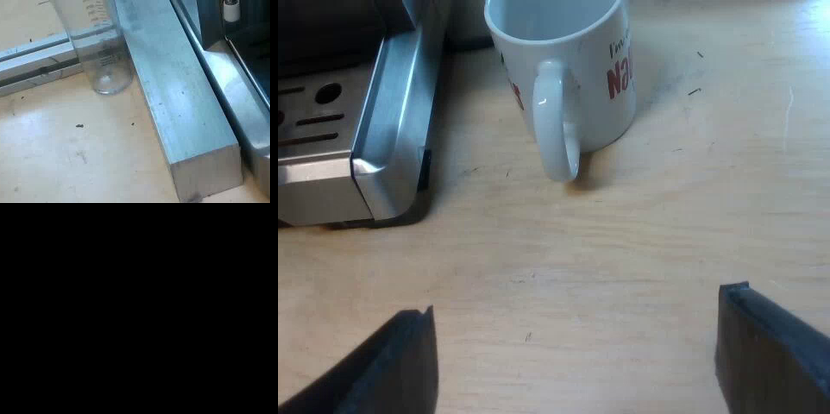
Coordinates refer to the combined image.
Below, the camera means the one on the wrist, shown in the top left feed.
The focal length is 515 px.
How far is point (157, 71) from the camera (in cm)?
41.8
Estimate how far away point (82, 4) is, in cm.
40.2
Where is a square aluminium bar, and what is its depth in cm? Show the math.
Position in the image: (168, 89)
Opposite edges: (133, 62), (189, 43)
Span in the image = √((189 - 133)² + (62 - 43)²) = 59 px
True span ≈ 5.0 cm
Depth = focal length · true span / span in the image = 515 · 5.0 / 59 = 43.6 cm
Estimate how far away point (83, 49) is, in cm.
44.0
